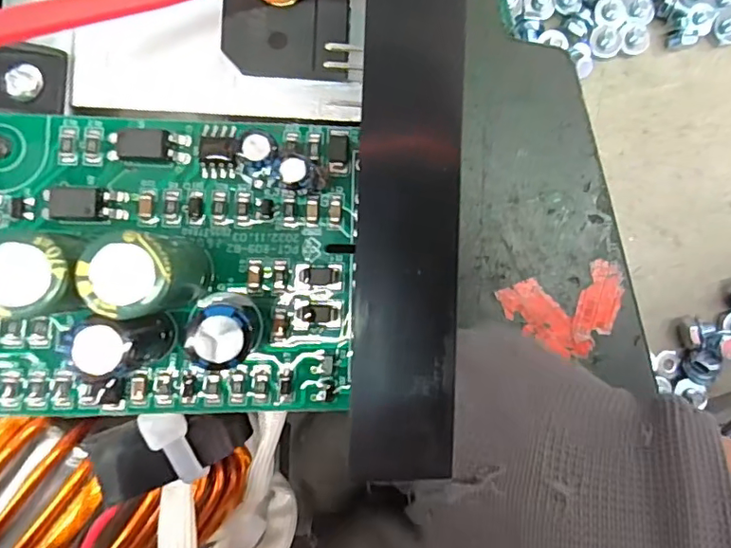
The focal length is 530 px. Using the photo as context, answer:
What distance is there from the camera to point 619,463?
0.415 ft

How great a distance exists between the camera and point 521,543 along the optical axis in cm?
12.5

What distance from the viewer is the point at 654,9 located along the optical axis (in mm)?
294

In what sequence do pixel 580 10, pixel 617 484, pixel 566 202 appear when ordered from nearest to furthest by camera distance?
pixel 617 484, pixel 566 202, pixel 580 10

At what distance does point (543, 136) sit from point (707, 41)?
0.181m

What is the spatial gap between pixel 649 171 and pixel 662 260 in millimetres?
56

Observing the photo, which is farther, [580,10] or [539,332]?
[580,10]

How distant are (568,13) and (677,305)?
189 millimetres

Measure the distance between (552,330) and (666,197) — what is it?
15.1 cm

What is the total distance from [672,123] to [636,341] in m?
0.165

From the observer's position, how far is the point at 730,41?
297 millimetres

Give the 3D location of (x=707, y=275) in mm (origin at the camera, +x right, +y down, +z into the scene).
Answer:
(212, 1, 302)

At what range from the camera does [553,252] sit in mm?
223

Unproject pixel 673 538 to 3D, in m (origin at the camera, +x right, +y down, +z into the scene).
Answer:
(0.069, 0.059, 0.114)

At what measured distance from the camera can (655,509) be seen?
117 millimetres

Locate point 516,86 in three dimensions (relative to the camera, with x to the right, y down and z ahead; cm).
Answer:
(6.6, -8.2, 22.0)

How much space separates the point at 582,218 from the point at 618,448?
0.120m

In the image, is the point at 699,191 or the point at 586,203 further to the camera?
the point at 699,191

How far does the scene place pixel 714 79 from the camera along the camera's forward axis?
30.1 centimetres

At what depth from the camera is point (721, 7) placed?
289mm

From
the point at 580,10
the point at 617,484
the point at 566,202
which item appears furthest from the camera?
the point at 580,10

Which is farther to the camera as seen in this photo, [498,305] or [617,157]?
[617,157]

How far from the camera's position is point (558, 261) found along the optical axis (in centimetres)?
22.4
